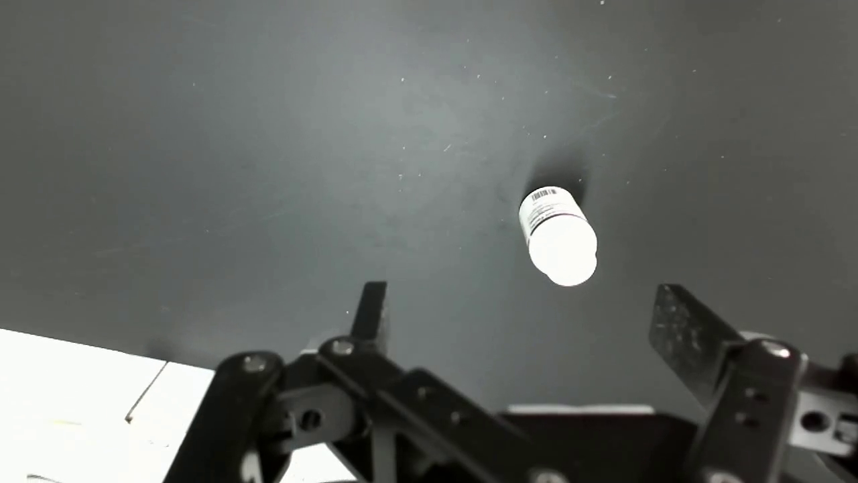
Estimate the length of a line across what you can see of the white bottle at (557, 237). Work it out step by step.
Actual span ~ 5.5 cm
Opposite edges: (529, 254), (586, 220)
Span in the image = sqrt((586 - 529)**2 + (254 - 220)**2) = 66 px
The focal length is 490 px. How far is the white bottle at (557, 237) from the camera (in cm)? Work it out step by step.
Depth = focal length * actual span / span in the image = 490 * 5.5 / 66 = 40.8 cm
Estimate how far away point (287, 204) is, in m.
0.486
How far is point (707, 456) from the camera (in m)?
0.074
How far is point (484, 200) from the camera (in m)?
0.480
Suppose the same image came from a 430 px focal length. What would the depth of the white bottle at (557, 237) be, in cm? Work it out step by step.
Depth = focal length * actual span / span in the image = 430 * 5.5 / 66 = 35.8 cm
